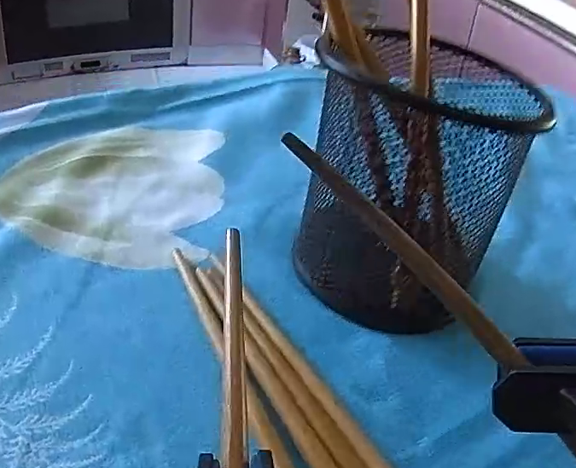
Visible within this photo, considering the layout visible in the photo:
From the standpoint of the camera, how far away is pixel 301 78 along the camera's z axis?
1.203ft

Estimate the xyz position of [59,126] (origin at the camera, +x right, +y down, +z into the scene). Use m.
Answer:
(-0.131, -0.068, 0.286)

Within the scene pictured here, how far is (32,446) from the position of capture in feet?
0.457

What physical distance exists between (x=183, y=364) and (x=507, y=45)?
34.73 inches

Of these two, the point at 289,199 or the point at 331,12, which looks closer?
the point at 331,12

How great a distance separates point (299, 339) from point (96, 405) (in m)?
0.077

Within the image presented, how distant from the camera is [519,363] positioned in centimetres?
12.4

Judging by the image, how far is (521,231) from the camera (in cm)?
27.6

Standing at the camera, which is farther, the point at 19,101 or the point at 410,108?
the point at 19,101

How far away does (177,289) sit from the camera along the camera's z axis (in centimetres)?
20.2

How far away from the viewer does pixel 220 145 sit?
11.57 inches

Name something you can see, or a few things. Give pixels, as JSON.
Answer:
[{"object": "black mesh cup", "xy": [421, 193]}, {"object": "darker chopstick", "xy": [396, 228]}, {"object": "light bamboo chopstick", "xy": [234, 339]}]

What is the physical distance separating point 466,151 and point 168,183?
0.155 meters

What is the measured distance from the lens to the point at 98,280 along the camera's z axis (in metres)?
0.200

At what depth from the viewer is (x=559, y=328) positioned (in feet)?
0.715

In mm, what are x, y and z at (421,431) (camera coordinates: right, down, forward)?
(47, 65, 166)

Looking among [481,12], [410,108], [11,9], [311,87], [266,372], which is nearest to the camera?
[410,108]

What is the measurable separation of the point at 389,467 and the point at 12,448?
120 mm
